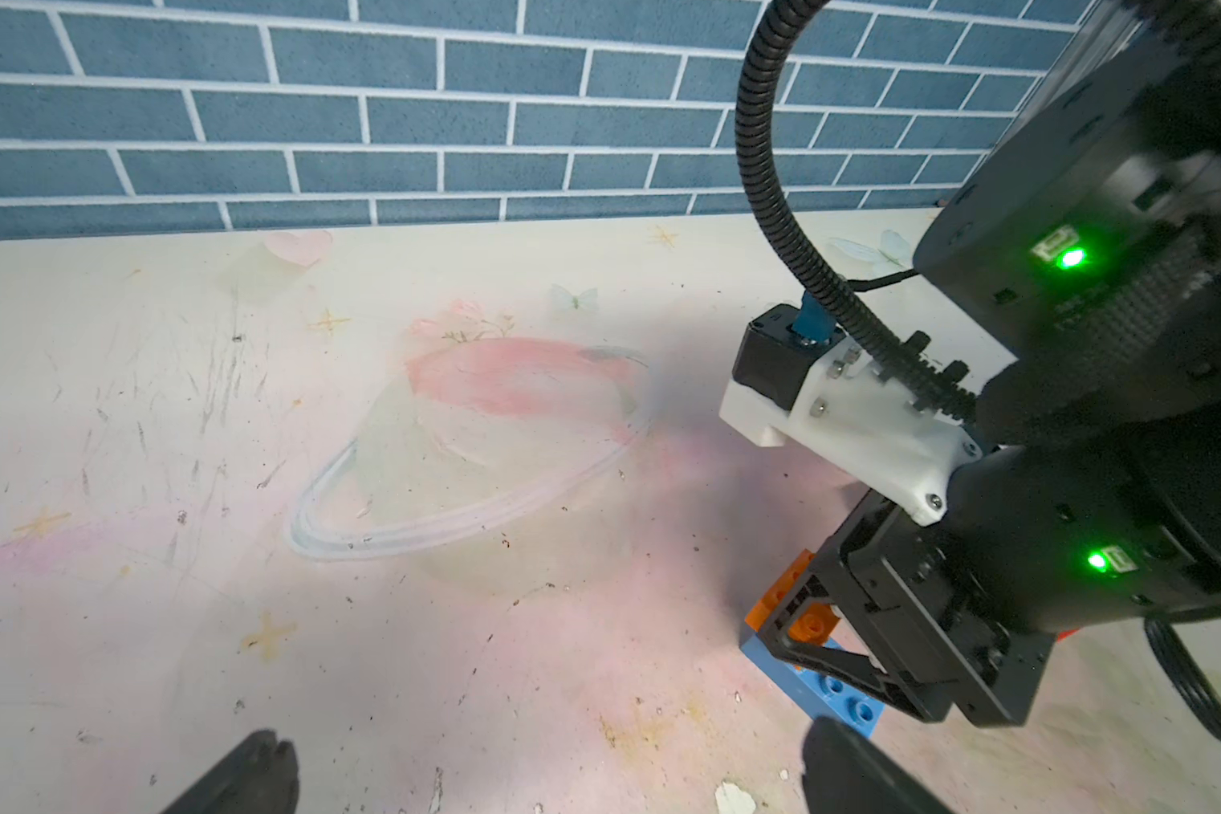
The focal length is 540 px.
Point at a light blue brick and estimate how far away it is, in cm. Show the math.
Position in the image: (487, 67)
Edges: (446, 65), (580, 73)
Span in the image = sqrt((580 - 446)^2 + (73 - 65)^2) = 134 px
Actual span: about 11.1 cm
Distance = focal length * actual span / span in the image = 540 * 11.1 / 134 = 44.7 cm
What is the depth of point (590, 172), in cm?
51.8
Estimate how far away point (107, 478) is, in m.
0.295
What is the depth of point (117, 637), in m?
0.249
